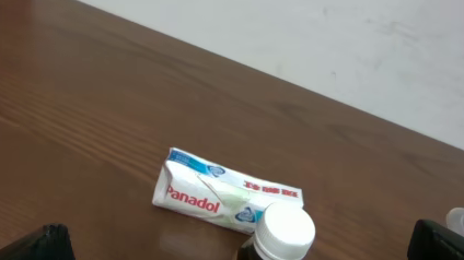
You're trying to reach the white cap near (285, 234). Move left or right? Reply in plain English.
To grasp the white cap near (285, 234), the jaws have to slide right.
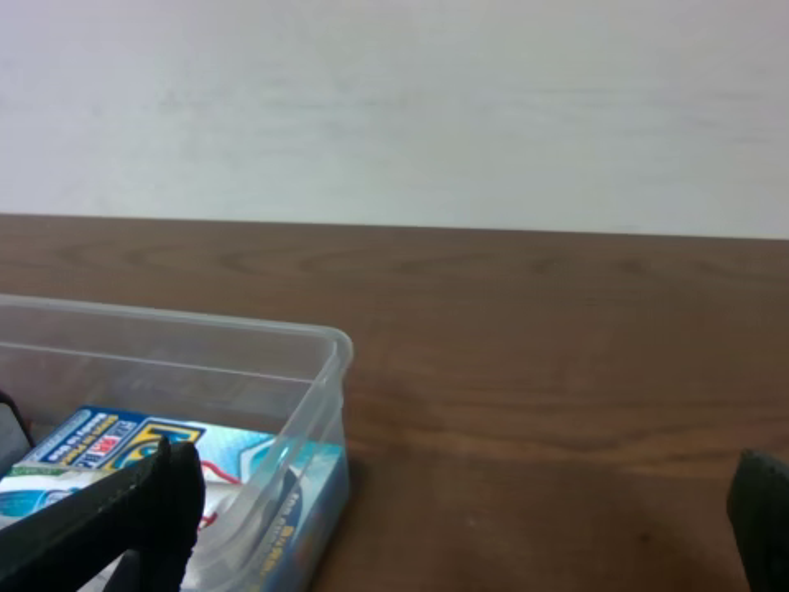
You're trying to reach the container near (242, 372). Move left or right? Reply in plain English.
To grasp the container near (242, 372), the jaws have to slide left.
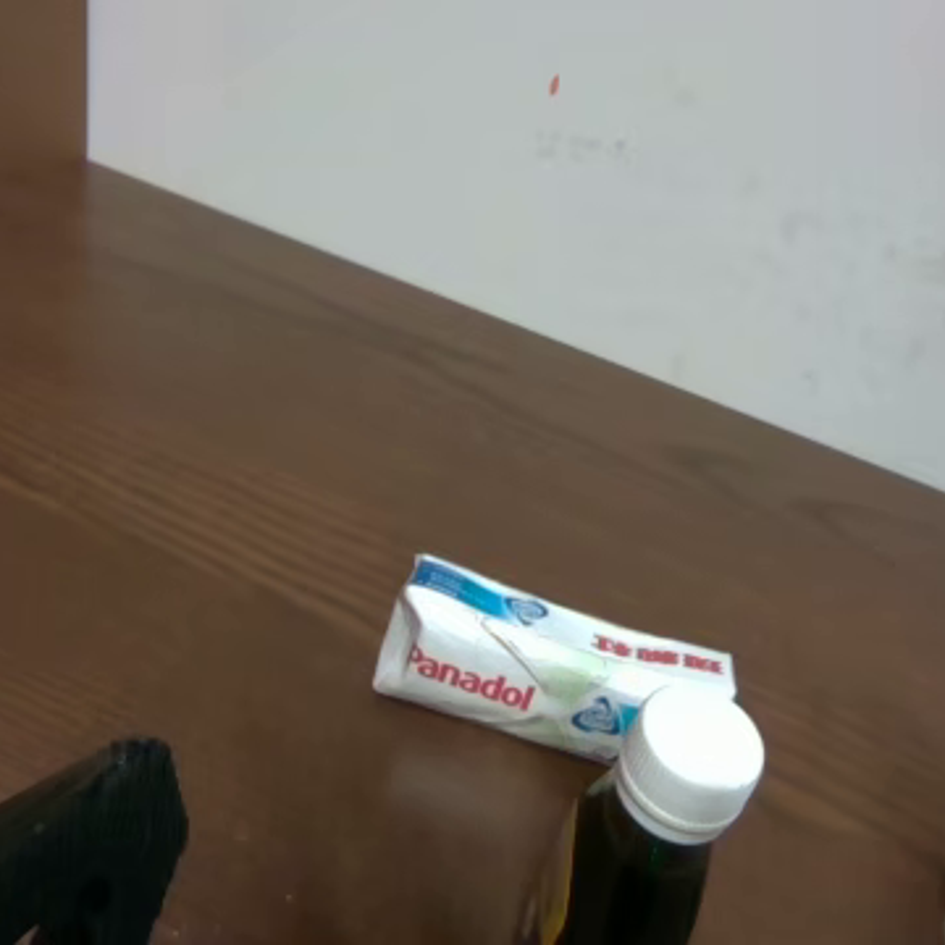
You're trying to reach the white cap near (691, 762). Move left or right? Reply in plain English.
To grasp the white cap near (691, 762), the jaws have to slide right.
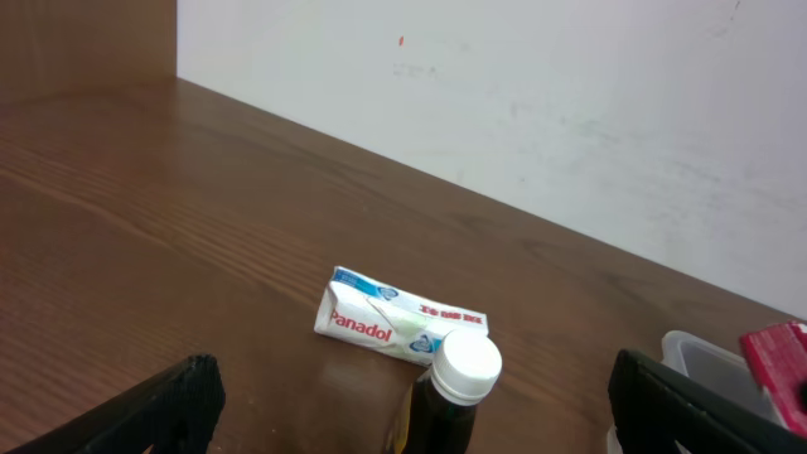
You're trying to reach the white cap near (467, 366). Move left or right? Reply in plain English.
To grasp the white cap near (467, 366), the jaws have to slide right.
